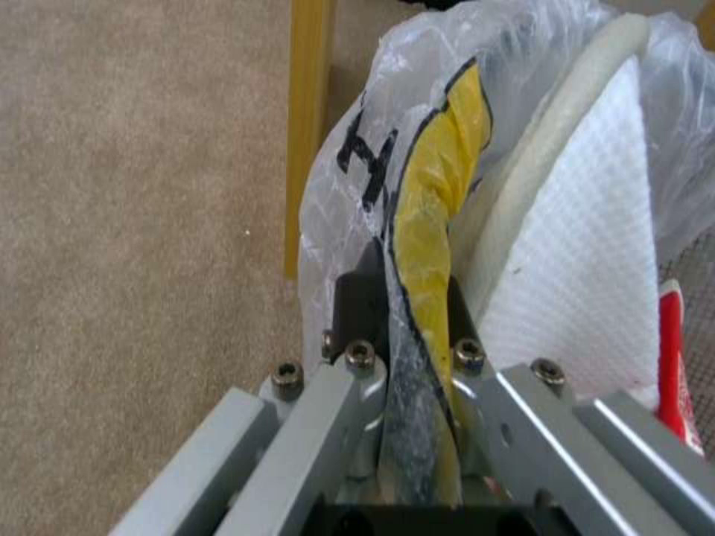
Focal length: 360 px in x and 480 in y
The photo places the point at 649,352 at a depth of 0.14 meters.
The distance between the lens and the point at 179,27 is 0.69 meters.
Measured from the camera, the point at 42,100 is 0.55 meters away.
